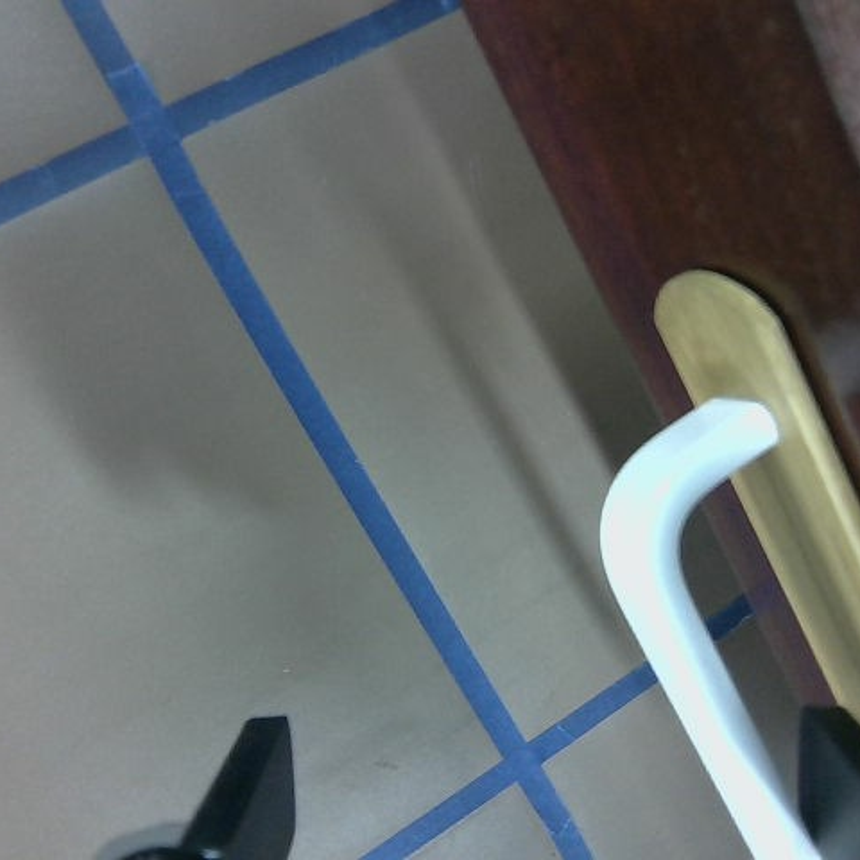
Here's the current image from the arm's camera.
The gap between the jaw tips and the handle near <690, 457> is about 61 mm.
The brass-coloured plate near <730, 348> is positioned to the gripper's right.
